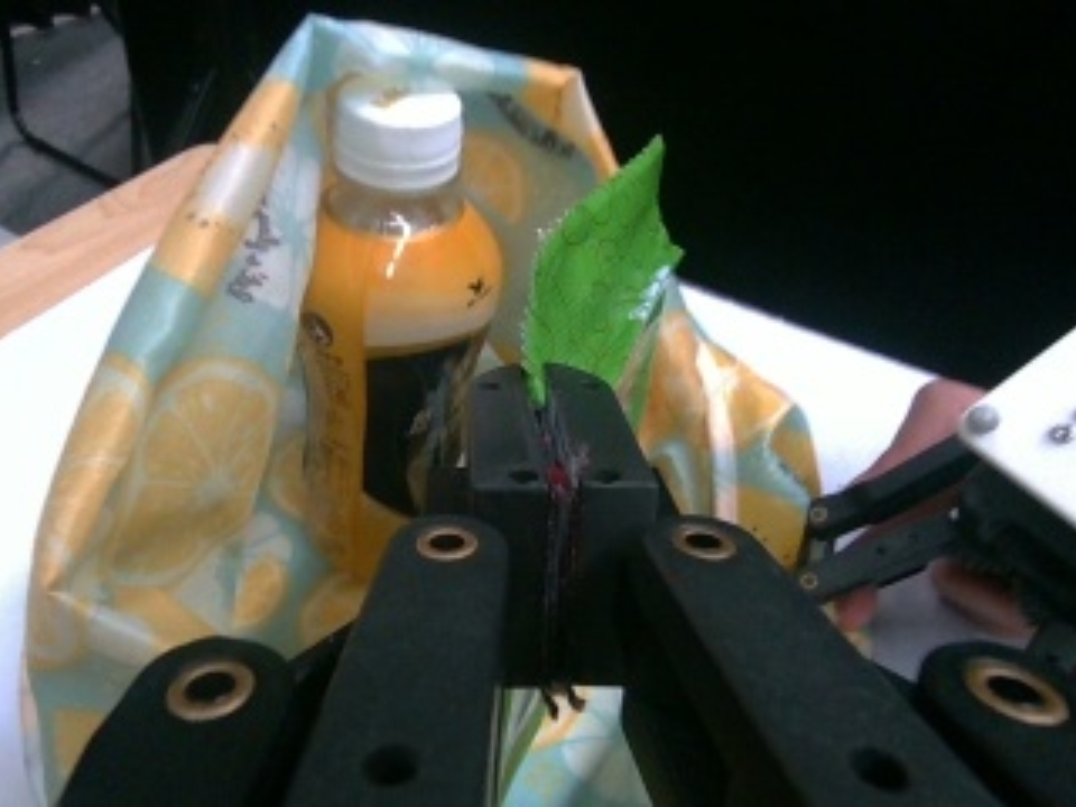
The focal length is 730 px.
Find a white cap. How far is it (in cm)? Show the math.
Pixel: (398, 122)
Edges: (334, 128), (457, 142)
Size in the image = sqrt((457 - 334)^2 + (142 - 128)^2) = 124 px
True size ≈ 2.9 cm
Distance from the camera = focal length * true size / size in the image = 730 * 2.9 / 124 = 17.1 cm
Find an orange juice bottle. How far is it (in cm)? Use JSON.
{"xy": [408, 277], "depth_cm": 18.0}
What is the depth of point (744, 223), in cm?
119.4
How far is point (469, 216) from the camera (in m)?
0.193
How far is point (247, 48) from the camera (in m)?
1.294
